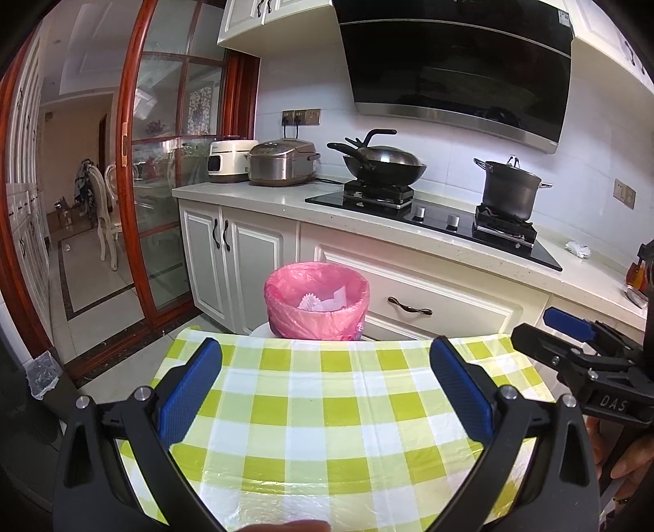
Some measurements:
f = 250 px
**Question:** Please verify whether the lens is less than 80 centimeters from the green-and-white checked cloth at [327, 409].
a: No
b: Yes
**Answer:** b

**Question:** What's farther from the viewpoint: the wok at [382, 163] or the counter at [408, 229]?
a: the wok
b: the counter
**Answer:** a

**Question:** Given 50 centimeters, is point [417, 121] nearer the camera than that?
a: Yes
b: No
**Answer:** b

**Question:** Where along the depth axis is the pot at [509, 190], counting from the camera?
a: 58.1 centimeters
b: 13.4 centimeters
c: 27.9 centimeters
**Answer:** a

**Question:** Could you figure out which of point [471, 294] and point [113, 273] is farther away?
a: point [113, 273]
b: point [471, 294]
**Answer:** a

**Question:** What's the distance from my viewpoint to the pink liner at [316, 300]?
a: 59.9 centimeters
b: 13.9 centimeters
c: 28.9 centimeters
d: 124.3 centimeters
**Answer:** a

**Question:** whats closer to the camera point [149, 204] or point [304, 406]
a: point [304, 406]
b: point [149, 204]
**Answer:** a

